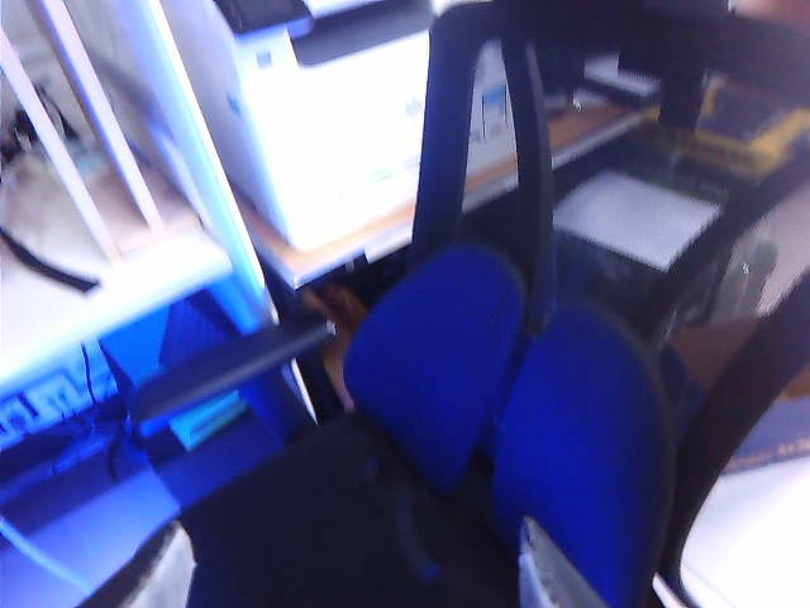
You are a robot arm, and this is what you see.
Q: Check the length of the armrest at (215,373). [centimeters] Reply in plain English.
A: End to end, the armrest at (215,373) spans about 25.6 cm.
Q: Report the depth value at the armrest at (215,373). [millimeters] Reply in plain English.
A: Measured from the camera, the armrest at (215,373) is 702 mm away.
